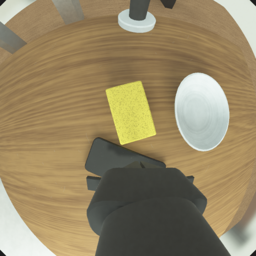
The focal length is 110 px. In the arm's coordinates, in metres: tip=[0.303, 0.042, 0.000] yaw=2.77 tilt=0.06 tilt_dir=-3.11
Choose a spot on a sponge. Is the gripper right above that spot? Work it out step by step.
Sponge: at (131, 112)
Spot straight below the gripper: (135, 158)
Offset right in the image ≈ -0.013 m
Offset up in the image ≈ 0.078 m
Image right, in the arm's axes = (cos(yaw), sin(yaw)) = (cos(2.77), sin(2.77)) = (-0.932, 0.363)
Image up, in the arm's axes = (-sin(yaw), cos(yaw)) = (-0.363, -0.932)
Move = offset right * image right + offset up * image up = -0.013 * (-0.932, 0.363) + 0.078 * (-0.363, -0.932) = (-0.016, -0.077) m
New position = tip + move = (0.303, 0.042) + (-0.016, -0.077) = (0.287, -0.035) m
Distance to move = sqrt((-0.016)^2 + (-0.077)^2) = 0.079 m
Lined up (within 0.02 m)? 0.079 >= 0.02, so no
